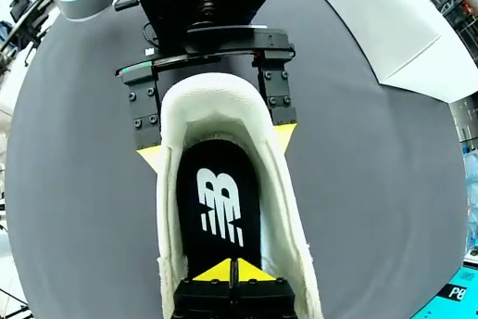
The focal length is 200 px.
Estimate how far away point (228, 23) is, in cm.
9.8
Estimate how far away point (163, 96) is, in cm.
18.0
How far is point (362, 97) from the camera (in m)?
0.19
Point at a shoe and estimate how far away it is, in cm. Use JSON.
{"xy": [224, 182], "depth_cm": 13.9}
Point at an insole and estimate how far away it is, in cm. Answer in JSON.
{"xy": [218, 201], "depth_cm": 13.9}
